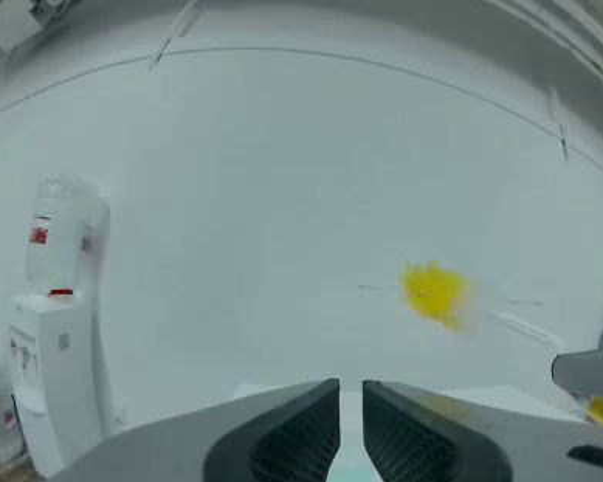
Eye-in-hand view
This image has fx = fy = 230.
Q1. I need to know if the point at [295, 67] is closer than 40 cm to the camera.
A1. no

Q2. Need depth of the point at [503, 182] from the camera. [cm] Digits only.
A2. 86.6

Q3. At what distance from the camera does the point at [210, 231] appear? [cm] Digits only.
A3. 89.0

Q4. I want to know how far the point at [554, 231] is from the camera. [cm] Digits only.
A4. 80.7

